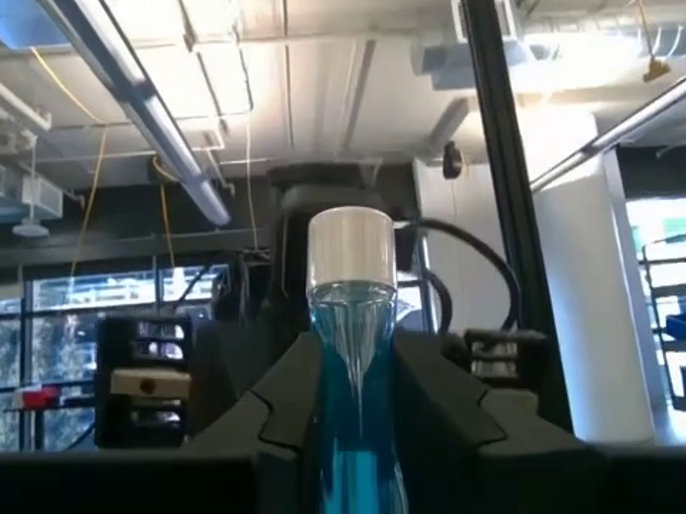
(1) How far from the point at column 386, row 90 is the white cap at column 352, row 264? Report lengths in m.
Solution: 3.713 metres
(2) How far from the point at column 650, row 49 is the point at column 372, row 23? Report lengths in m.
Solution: 1.683 metres
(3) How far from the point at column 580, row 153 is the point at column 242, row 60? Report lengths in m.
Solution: 2.654 metres
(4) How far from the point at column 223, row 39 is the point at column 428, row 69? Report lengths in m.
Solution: 1.288 metres
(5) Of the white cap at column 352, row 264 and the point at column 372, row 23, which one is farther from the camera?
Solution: the point at column 372, row 23
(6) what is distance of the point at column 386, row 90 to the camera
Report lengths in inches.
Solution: 140.6 inches
